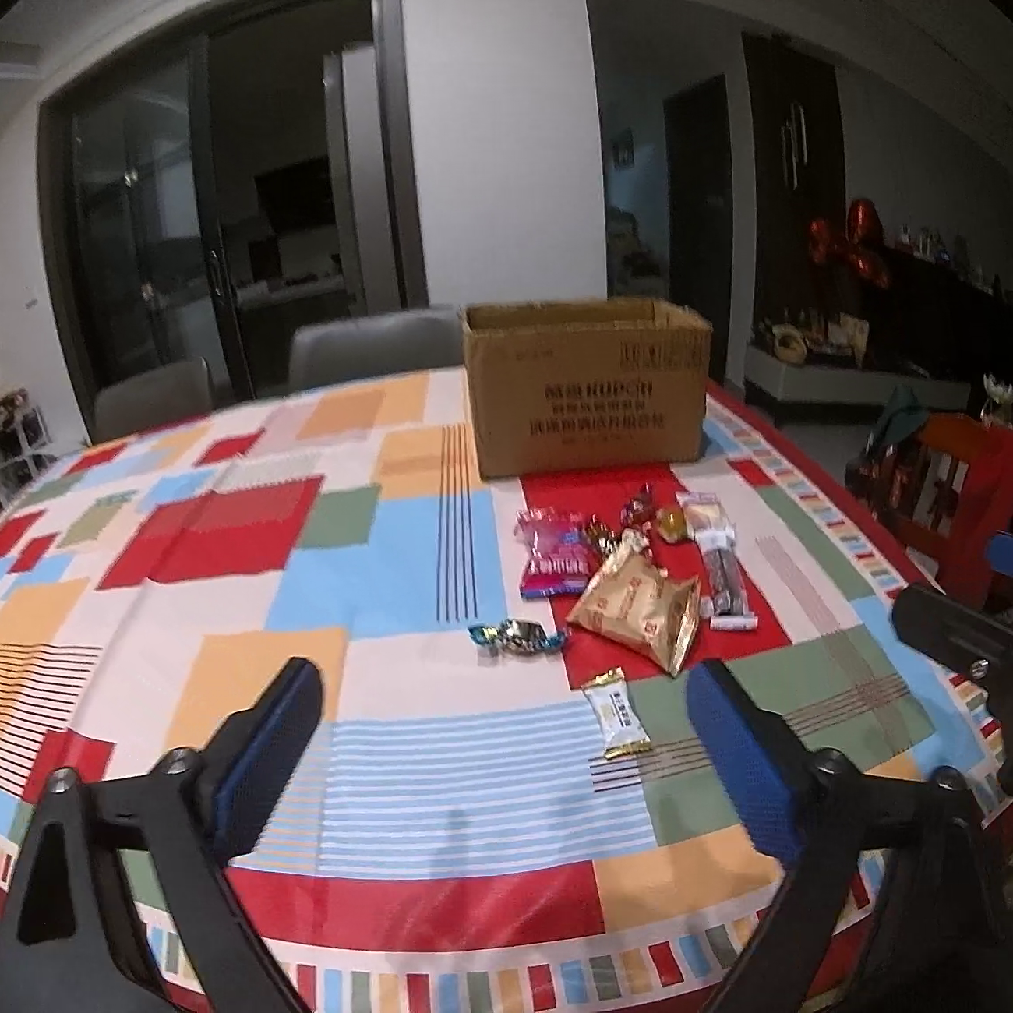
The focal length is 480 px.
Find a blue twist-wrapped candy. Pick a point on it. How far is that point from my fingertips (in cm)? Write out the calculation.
Where the fingertips would meet: pixel (503, 655), depth ~ 13.1 cm
Blue twist-wrapped candy: pixel (517, 636), depth ~ 28.8 cm
Forward = object depth - fingertip depth = 28.8 - 13.1 = 15.7 cm
Right of the fingertips ~ 0.8 cm
Down from the fingertips ~ 3.0 cm
Straight-line distance = sqrt(forward**2 + right**2 + down**2) = sqrt(15.7**2 + 0.8**2 + 3.0**2) = 16.0 cm
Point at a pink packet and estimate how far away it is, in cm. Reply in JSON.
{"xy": [555, 554], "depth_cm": 34.5}
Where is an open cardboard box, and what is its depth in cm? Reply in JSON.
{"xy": [588, 390], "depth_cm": 42.6}
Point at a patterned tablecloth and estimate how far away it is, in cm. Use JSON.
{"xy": [386, 749], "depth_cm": 24.6}
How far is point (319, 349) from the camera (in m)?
0.86
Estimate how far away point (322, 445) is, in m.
0.60
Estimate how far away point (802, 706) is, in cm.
23.8
